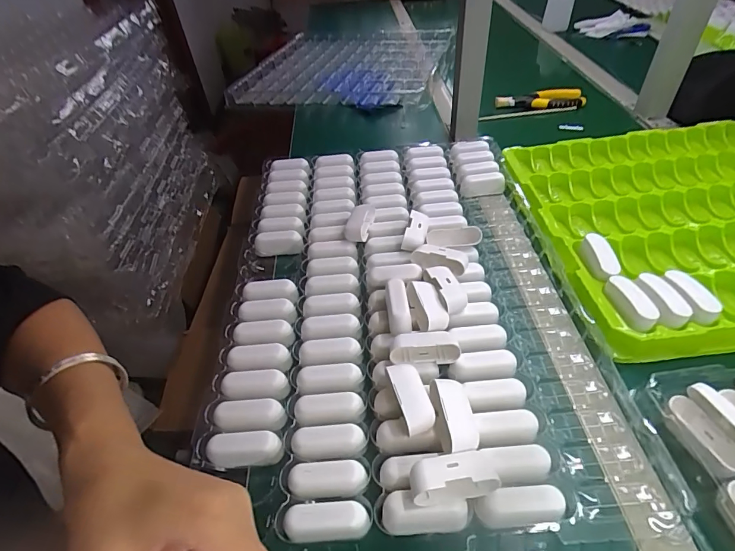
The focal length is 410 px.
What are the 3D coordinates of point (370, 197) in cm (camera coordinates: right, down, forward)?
(0.5, -11.3, 59.8)

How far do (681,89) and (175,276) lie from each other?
41.79 inches

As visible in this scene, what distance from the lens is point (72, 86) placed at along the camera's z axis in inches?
27.52

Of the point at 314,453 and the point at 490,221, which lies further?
the point at 490,221

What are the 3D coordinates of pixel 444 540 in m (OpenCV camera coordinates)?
(0.058, 0.198, 0.309)

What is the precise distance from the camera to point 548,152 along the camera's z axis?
0.658 metres

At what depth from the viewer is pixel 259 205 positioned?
60.8 cm

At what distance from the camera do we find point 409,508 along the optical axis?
1.012 feet

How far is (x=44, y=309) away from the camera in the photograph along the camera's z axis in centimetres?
32.0

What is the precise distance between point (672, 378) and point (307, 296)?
14.31 inches

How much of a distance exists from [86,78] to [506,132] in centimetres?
78.5

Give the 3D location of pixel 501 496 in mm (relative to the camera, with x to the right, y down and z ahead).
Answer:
(102, 167, 312)

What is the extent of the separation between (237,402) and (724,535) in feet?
1.327

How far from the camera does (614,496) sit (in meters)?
0.325

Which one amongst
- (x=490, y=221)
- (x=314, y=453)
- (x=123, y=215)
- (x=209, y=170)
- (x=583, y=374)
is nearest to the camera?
(x=314, y=453)

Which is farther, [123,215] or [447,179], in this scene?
[123,215]

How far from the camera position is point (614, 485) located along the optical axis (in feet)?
1.087

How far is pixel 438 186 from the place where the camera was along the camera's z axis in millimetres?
601

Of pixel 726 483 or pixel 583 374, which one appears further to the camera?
pixel 583 374

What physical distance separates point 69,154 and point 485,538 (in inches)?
31.49

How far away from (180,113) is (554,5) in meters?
1.018

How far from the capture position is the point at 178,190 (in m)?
1.061

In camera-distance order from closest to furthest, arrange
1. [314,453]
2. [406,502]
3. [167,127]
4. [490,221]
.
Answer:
[406,502] < [314,453] < [490,221] < [167,127]
